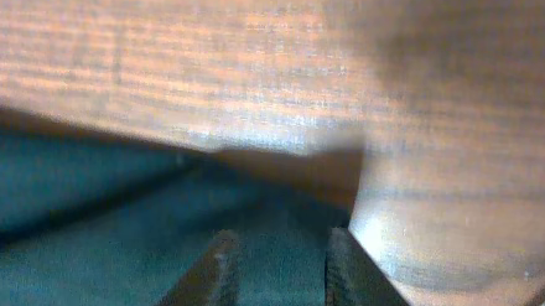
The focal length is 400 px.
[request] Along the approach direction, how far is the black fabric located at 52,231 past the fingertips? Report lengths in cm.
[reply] ~8.8 centimeters
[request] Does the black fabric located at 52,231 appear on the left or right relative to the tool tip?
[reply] left
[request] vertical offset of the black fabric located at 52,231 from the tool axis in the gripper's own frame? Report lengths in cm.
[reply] 6.8 centimeters down
